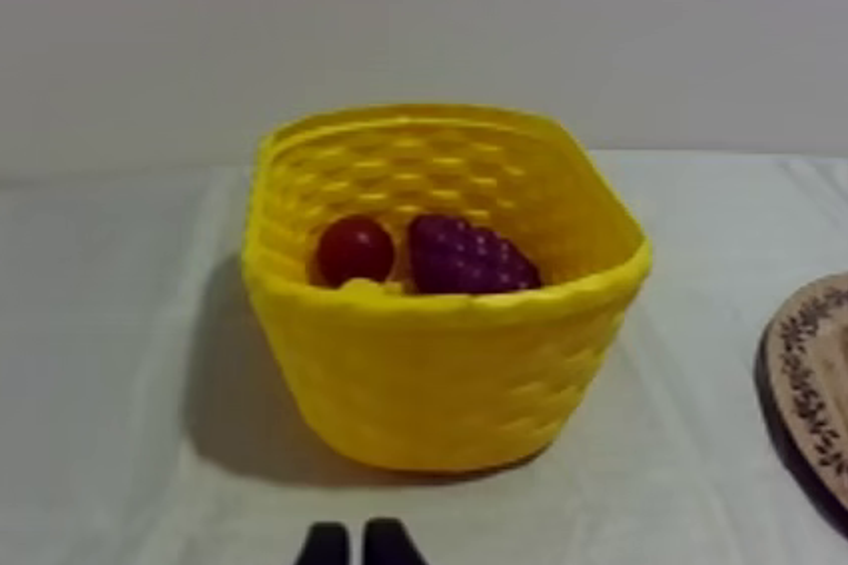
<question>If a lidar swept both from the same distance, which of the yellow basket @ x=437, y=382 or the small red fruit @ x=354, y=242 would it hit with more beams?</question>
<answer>The yellow basket.</answer>
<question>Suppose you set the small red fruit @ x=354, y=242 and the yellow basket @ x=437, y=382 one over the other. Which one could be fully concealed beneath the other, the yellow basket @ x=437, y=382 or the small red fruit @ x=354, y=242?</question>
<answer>The small red fruit.</answer>
